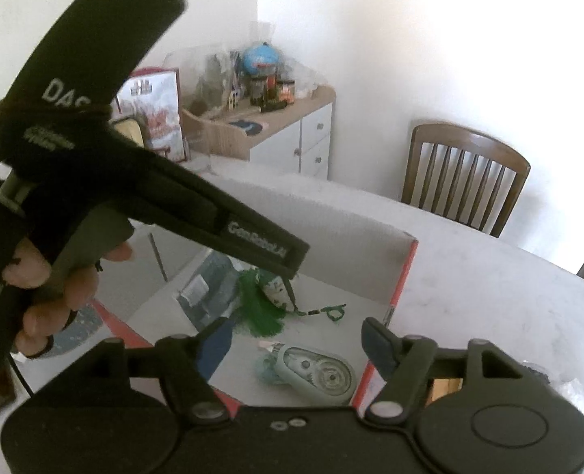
I want to know how far the correction-tape dispenser seen at (325, 375) is from the camera.
253mm
Checking: how far is the point at (280, 371) from my camera right now?
248mm
Find the real distance, not the image one, between the point at (104, 302) and the correction-tape dispenser seen at (325, 375).
244mm
What's the distance to the point at (388, 219) from the camera position?
488mm
Distance of the point at (250, 464) from the lens?
40mm
